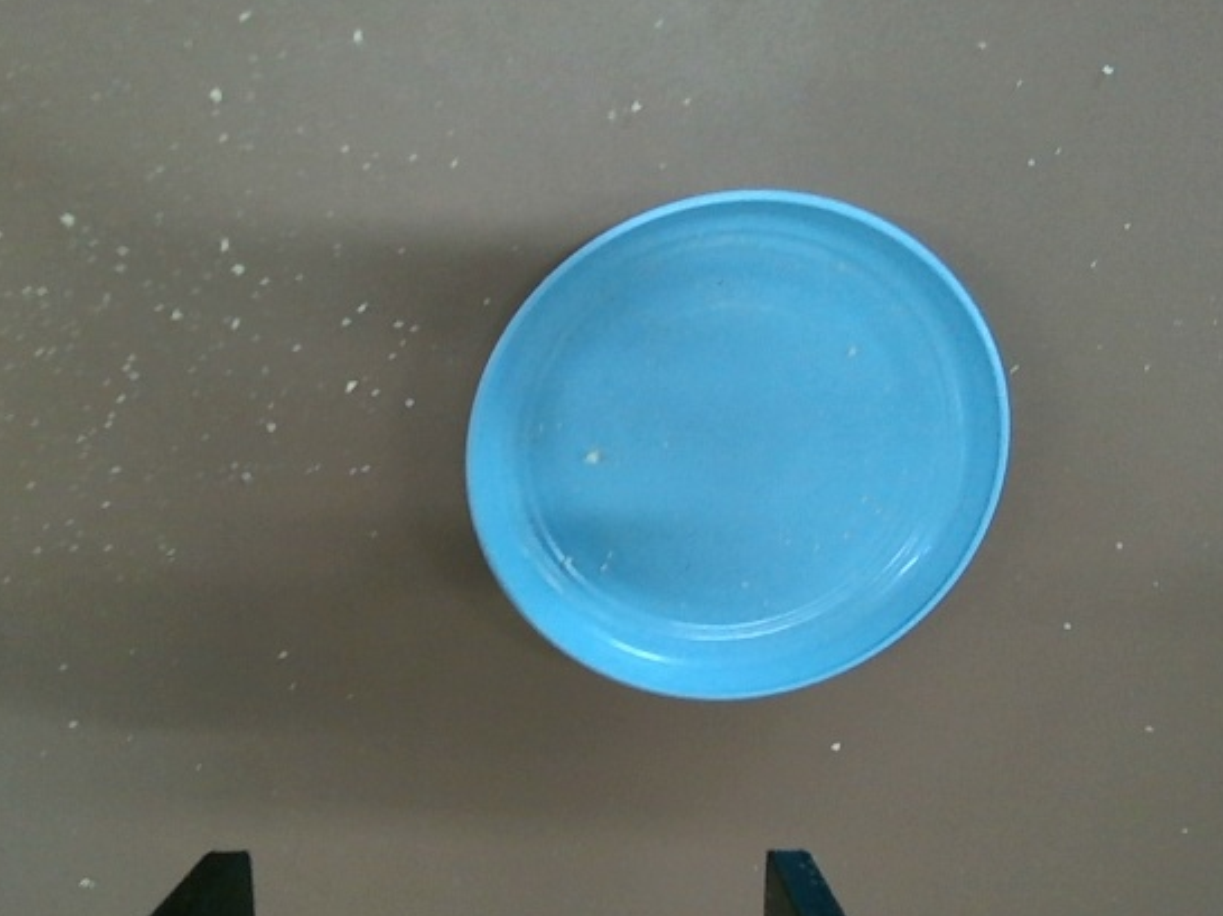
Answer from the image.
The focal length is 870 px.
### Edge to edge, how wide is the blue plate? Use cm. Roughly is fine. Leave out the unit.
20

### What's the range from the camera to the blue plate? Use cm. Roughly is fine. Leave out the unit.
33

